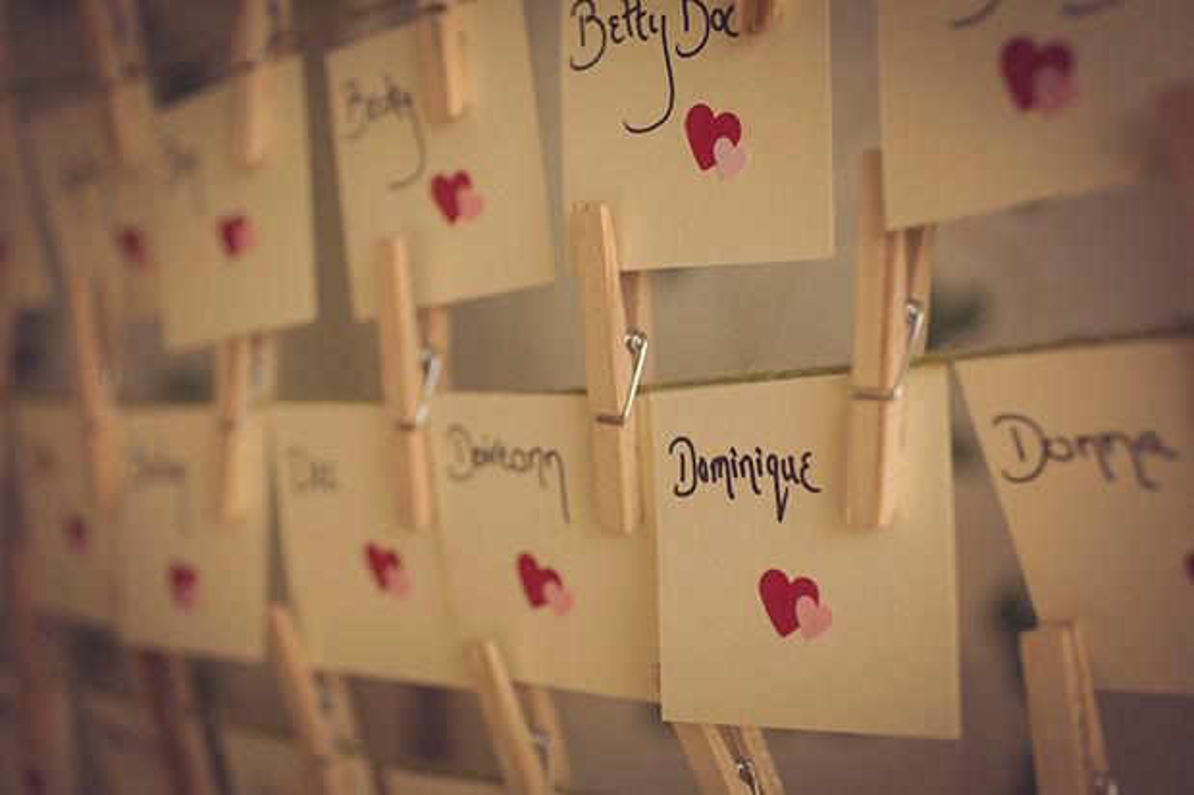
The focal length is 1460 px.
**Question:** Which has the bigger maximum extent, the wooden clothespin seen at column 884, row 351 or the clothespin spring seen at column 908, row 357?
**Answer:** the wooden clothespin

**Question:** Measure the width of the cream paper card seen at column 804, row 564 from the image.
**Answer:** 2.5 in

**Question:** how far apart the wooden clothespin seen at column 884, row 351 and the cream paper card seen at column 804, row 564
**Answer:** 1.9 in

